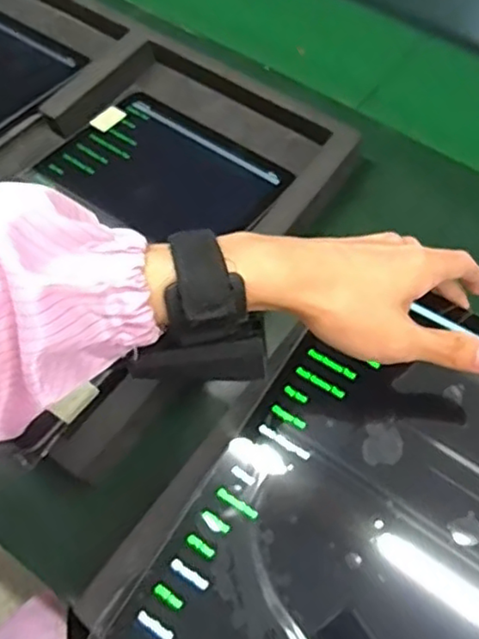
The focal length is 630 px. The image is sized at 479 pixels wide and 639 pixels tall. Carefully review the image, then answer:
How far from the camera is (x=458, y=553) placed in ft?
1.097

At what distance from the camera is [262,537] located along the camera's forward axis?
13.92 inches

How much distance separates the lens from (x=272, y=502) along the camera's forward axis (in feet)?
1.181

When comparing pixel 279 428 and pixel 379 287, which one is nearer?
pixel 379 287

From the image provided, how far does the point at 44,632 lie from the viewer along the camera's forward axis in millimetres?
568

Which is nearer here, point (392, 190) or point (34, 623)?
point (392, 190)

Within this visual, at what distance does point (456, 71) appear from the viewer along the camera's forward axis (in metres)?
0.522

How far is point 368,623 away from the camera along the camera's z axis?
1.084 feet

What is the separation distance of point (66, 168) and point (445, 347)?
319 mm

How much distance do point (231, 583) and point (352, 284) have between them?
0.165m

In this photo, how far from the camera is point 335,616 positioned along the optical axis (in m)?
0.334

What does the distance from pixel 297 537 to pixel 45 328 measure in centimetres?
17.6

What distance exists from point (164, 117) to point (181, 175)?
0.070m

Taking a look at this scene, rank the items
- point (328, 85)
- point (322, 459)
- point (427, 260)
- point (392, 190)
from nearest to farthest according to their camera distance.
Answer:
point (427, 260) < point (322, 459) < point (392, 190) < point (328, 85)

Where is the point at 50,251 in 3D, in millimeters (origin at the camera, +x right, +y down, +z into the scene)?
(-77, -30, 278)

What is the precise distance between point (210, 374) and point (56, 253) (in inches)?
4.23

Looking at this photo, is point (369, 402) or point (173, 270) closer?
point (173, 270)

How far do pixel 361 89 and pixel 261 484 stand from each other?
35.7 centimetres

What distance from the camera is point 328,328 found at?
0.311 meters

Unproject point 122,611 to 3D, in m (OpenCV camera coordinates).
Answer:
(-0.054, 0.142, 0.351)

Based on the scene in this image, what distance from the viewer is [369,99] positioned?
53.5 centimetres

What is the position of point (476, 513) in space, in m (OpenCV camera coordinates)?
(0.128, 0.103, 0.339)

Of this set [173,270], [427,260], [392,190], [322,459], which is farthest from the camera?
[392,190]
